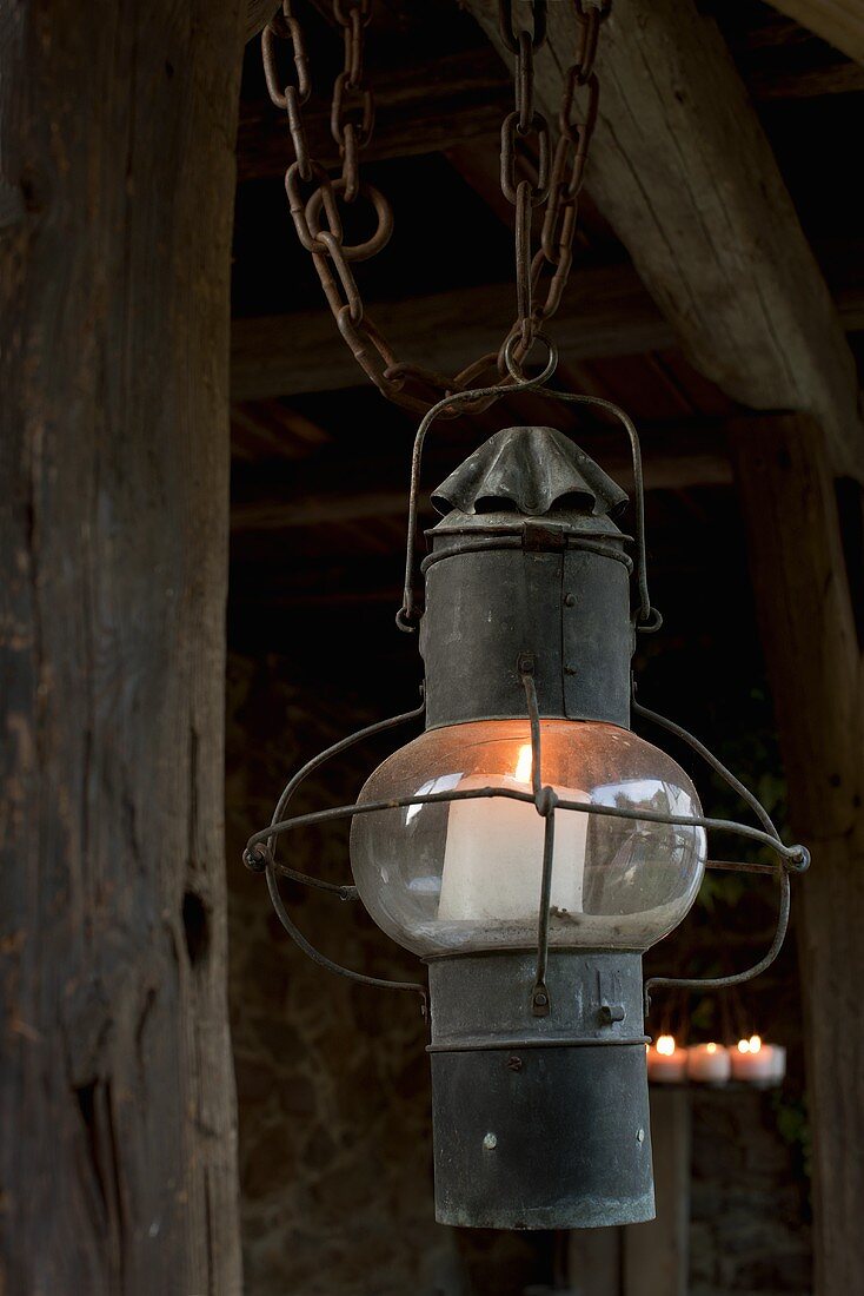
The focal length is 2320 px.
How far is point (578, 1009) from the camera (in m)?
1.19
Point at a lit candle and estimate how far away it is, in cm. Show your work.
Location: (510, 853)
Edges: (472, 920), (530, 744)
Size in the image = √((530 - 472)² + (920 - 744)²) = 185 px
Actual size ≈ 9.3 cm
Depth = focal length × actual size / size in the image = 2320 × 9.3 / 185 = 116.6 cm
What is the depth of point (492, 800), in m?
1.16
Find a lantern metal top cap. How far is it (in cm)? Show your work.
Location: (530, 477)
Edges: (442, 482), (626, 495)
Size in the image = √((626 - 442)² + (495 - 482)²) = 184 px
Actual size ≈ 10.1 cm
Depth = focal length × actual size / size in the image = 2320 × 10.1 / 184 = 127.3 cm
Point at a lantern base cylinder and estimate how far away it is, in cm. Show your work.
Location: (540, 1092)
Edges: (530, 953), (551, 1228)
Size in the image = √((551 - 530)² + (1228 - 953)²) = 276 px
Actual size ≈ 14.1 cm
Depth = focal length × actual size / size in the image = 2320 × 14.1 / 276 = 118.5 cm
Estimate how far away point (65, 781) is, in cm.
101.0
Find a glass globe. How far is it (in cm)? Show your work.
Location: (504, 841)
Edges: (351, 846), (704, 837)
Size in the image = √((704 - 351)² + (846 - 837)²) = 353 px
Actual size ≈ 17.9 cm
Depth = focal length × actual size / size in the image = 2320 × 17.9 / 353 = 117.6 cm
